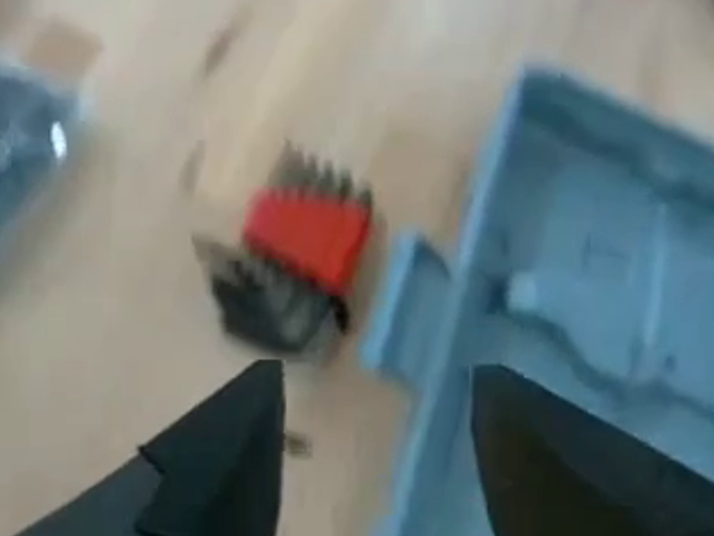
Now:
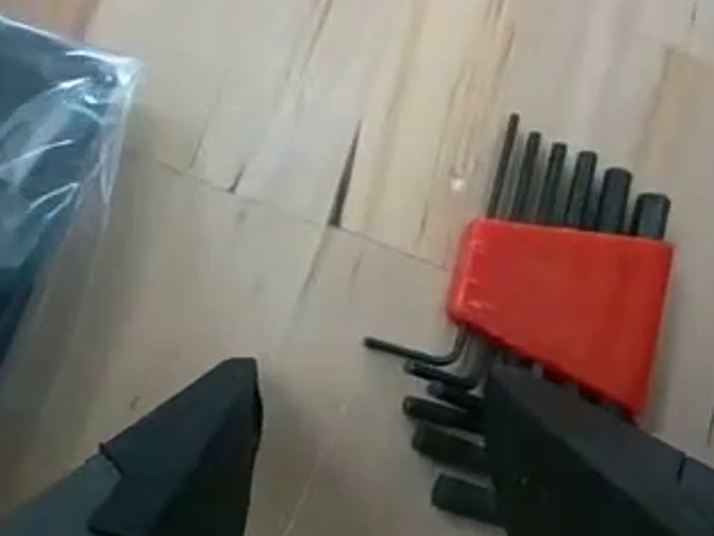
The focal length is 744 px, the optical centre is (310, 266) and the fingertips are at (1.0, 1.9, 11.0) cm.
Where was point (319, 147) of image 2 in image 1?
[186, 148]
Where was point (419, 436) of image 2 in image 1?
[216, 286]
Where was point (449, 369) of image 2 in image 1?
[238, 257]
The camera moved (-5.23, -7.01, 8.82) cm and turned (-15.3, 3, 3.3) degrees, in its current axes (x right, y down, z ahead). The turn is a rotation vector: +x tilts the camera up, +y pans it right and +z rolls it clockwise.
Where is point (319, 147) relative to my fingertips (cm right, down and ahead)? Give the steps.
Same point in image 1: (186, 148)
Lens distortion: small
Corrected for the turn = (186, 148) rotated by (15.3, -3, -3.3) degrees = (120, -63)
Disparity in y = -63 − 147 = -210 px
Pixels from centre = -63 − 266 = -329 px
Depth = (focal length × move down − pixels from centre × move ahead) ÷ disparity = (744 × (-7.01) − (-329) × 8.82) ÷ (-210) = (-5215.44 − (-2901.78)) ÷ (-210) = -2313.66 ÷ (-210) = 11.0 cm
Right of the camera = (x − centre x) × depth ÷ focal length = (319 − 310) × 11.0 ÷ 744 = 0.1 cm
Down from the camera = (y − centre y) × depth ÷ focal length = (147 − 266) × 11.0 ÷ 744 = -1.8 cm
Offset = (right, down, depth) − fingertips = (0.1, -1.8, 11.0) − (1.0, 1.9, 11.0) = (-0.9, -3.7, 0.0) cm
Would closing now pinch that exact spot? no
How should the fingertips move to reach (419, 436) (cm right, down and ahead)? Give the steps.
Same point in image 1: (216, 286)
Lens distortion: small
Corrected for the turn = (216, 286) rotated by (15.3, -3, -3.3) degrees = (168, 90)
Disparity in y = 90 − 436 = -346 px
Pixels from centre = 90 − 266 = -176 px
Depth = (focal length × move down − pixels from centre × move ahead) ÷ disparity = (744 × (-7.01) − (-176) × 8.82) ÷ (-346) = (-5215.44 − (-1552.32)) ÷ (-346) = -3663.12 ÷ (-346) = 10.6 cm
Right of the camera = (x − centre x) × depth ÷ focal length = (419 − 310) × 10.6 ÷ 744 = 1.6 cm
Down from the camera = (y − centre y) × depth ÷ focal length = (436 − 266) × 10.6 ÷ 744 = 2.4 cm
Offset = (right, down, depth) − fingertips = (1.6, 2.4, 10.6) − (1.0, 1.9, 11.0) = (0.6, 0.5, -0.4) cm
Would closing now pinch that exact spot? yes
